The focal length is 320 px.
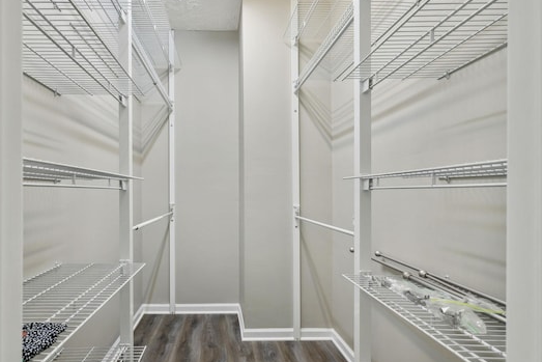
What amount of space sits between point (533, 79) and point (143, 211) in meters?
2.77

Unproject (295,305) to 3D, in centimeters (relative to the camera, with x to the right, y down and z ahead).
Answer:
(17, 90, 232)

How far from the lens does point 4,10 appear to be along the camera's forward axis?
0.36 m

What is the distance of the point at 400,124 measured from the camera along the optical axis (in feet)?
4.90

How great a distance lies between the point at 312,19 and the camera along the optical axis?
93.6 inches

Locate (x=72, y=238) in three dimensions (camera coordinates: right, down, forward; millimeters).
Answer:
(-940, 269, 1442)

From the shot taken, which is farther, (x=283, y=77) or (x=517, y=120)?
(x=283, y=77)

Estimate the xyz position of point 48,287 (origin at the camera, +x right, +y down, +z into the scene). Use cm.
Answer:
(-81, 39, 110)

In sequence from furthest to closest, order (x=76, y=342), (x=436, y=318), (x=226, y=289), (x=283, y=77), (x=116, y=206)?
1. (x=226, y=289)
2. (x=283, y=77)
3. (x=116, y=206)
4. (x=76, y=342)
5. (x=436, y=318)

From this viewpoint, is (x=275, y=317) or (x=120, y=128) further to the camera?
(x=275, y=317)

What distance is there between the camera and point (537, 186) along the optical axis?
0.43m

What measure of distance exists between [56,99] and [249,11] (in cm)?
156

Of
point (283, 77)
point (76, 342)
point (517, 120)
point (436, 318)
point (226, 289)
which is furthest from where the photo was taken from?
point (226, 289)

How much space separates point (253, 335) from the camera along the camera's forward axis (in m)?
2.30

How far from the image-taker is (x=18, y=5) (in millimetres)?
391

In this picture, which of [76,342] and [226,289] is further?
[226,289]

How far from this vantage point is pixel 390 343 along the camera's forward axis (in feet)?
5.02

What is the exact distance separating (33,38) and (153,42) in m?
1.42

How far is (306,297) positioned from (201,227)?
1083mm

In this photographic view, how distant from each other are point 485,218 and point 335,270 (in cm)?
142

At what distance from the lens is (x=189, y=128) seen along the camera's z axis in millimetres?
2816

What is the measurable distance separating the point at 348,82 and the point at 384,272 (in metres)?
1.22

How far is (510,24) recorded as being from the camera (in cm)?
48
